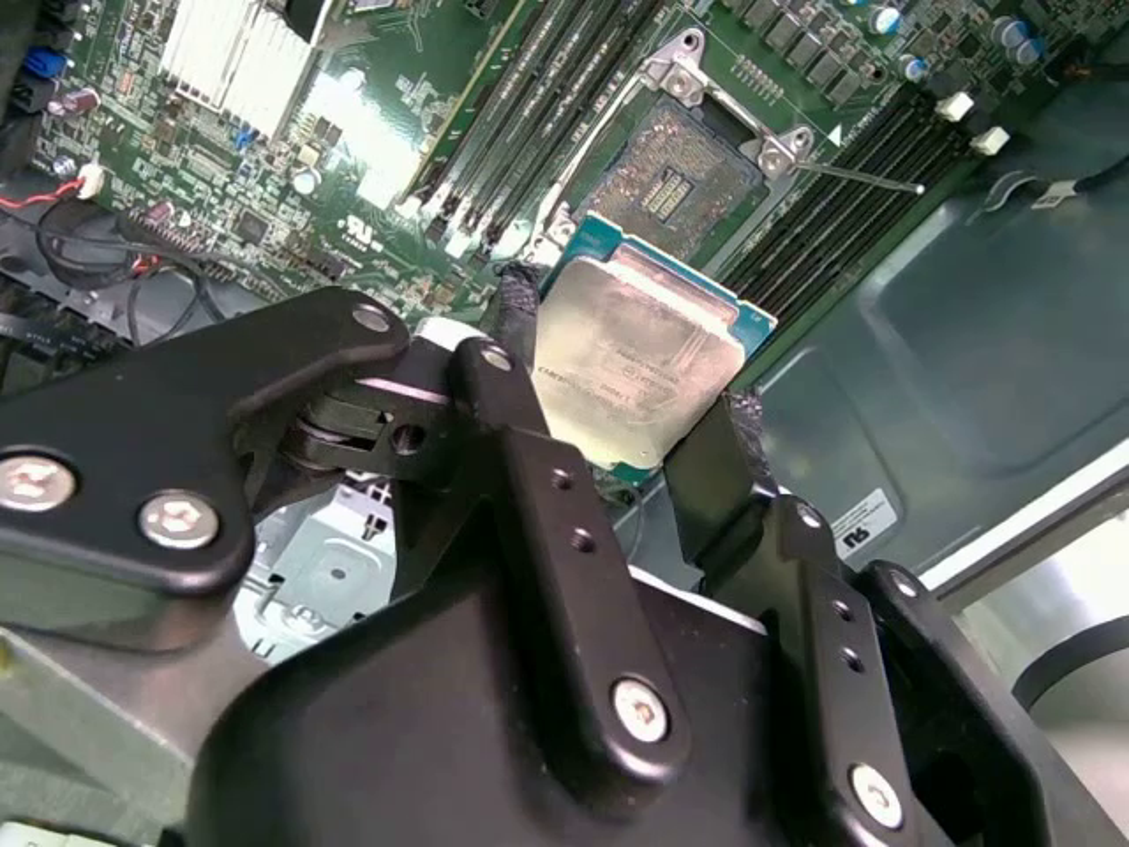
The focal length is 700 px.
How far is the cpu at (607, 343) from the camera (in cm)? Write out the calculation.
Physical size ≈ 4.2 cm
Edges: (540, 304), (710, 405)
Size in pixels = √((710 - 540)² + (405 - 304)²) = 198 px
Depth = focal length × physical size / size in pixels = 700 × 4.2 / 198 = 14.8 cm
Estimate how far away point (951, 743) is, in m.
0.09
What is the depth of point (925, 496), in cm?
21.2
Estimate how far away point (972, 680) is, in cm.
9.5
